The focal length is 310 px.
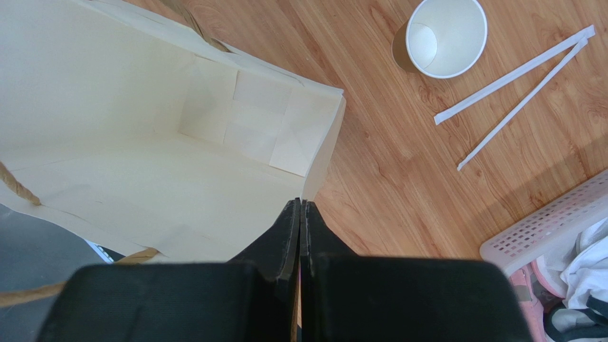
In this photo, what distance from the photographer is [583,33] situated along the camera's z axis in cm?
41.5

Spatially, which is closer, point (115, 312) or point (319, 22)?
point (115, 312)

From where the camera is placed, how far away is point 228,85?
0.390 m

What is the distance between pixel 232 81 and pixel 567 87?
0.471 m

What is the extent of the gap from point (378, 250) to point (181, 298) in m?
0.482

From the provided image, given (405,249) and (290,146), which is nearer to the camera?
(290,146)

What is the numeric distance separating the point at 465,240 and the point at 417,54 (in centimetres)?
29.6

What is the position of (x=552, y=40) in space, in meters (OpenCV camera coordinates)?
(0.348, -0.178, 0.418)

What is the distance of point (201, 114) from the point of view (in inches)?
15.61

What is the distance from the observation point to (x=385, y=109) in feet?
1.417

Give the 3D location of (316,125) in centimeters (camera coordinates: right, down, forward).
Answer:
(2.1, -5.7, 39.0)

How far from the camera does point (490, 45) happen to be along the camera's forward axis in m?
0.417

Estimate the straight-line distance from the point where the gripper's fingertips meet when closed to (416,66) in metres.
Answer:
0.258

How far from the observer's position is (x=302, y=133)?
0.393 metres

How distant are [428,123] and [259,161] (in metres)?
0.247

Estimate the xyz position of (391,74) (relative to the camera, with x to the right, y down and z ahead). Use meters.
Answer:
(0.126, -0.131, 0.422)

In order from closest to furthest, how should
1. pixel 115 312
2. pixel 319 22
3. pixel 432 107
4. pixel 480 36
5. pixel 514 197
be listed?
pixel 115 312 < pixel 480 36 < pixel 319 22 < pixel 432 107 < pixel 514 197

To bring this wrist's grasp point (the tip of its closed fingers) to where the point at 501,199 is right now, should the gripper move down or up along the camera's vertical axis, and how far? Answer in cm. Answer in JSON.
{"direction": "down", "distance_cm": 2.8}

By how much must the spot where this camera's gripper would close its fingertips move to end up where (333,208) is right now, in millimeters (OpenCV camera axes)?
(51, 41, 313)

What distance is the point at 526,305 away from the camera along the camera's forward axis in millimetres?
410

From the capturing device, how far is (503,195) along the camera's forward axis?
1.533 ft

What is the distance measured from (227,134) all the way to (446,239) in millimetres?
370

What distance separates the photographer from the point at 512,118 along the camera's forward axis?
1.444 feet

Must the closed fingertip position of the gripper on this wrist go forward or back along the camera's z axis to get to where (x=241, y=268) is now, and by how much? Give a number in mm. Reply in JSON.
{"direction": "back", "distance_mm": 114}

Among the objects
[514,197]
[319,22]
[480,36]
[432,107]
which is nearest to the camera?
[480,36]

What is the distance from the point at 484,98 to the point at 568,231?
19.8 centimetres

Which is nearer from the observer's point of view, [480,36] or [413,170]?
[480,36]
